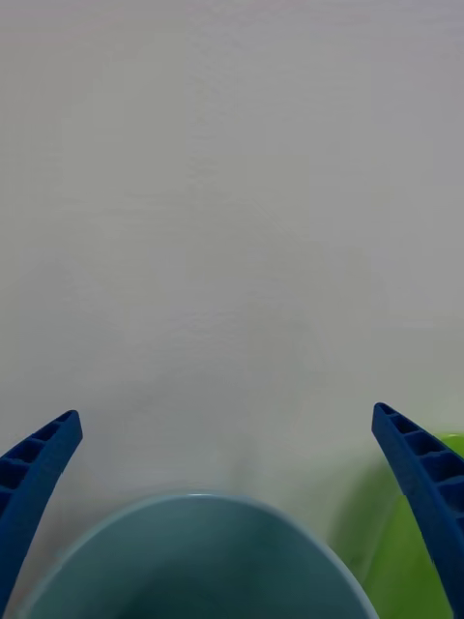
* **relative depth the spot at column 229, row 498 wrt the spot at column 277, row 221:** 3.0 centimeters
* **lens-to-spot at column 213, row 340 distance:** 20.6 centimeters
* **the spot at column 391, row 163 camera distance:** 20.8 centimeters
